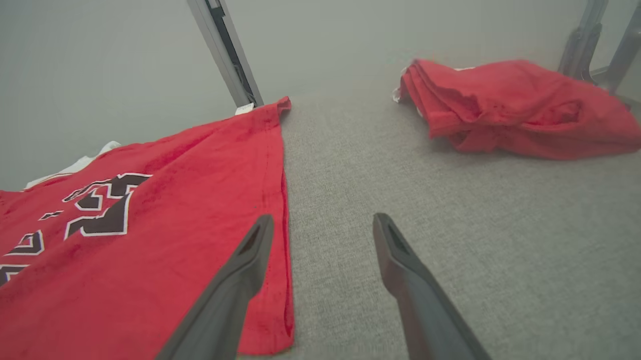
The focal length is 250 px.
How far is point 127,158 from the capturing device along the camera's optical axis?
0.996 ft

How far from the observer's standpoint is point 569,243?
0.132 m

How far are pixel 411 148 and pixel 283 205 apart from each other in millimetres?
119

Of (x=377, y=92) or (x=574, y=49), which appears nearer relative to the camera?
(x=377, y=92)

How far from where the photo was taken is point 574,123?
6.07 inches

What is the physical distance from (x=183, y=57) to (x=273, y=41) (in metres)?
0.208

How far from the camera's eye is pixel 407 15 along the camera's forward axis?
22.98 inches

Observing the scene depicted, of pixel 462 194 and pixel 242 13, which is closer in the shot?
pixel 462 194

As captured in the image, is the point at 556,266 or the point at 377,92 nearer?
the point at 556,266

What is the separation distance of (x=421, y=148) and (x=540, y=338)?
148 mm

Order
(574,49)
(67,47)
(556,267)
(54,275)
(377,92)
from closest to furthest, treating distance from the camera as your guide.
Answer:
(556,267), (54,275), (377,92), (67,47), (574,49)

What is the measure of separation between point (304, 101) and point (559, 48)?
86.7cm

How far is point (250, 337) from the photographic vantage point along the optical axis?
0.423 ft

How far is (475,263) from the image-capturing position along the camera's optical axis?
0.445ft

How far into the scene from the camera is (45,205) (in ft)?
0.883

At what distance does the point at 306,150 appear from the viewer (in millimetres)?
237

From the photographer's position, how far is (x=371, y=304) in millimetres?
132

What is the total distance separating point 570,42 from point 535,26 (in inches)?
6.11

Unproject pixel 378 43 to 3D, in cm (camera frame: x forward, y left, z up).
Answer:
(61.4, -14.5, 39.3)

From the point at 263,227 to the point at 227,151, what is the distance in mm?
186

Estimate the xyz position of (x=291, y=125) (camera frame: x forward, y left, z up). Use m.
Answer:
(0.287, 0.033, 0.087)

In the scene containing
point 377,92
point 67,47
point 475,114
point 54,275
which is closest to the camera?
point 475,114

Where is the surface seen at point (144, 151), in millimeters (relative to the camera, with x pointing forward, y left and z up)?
(309, 222, 61)
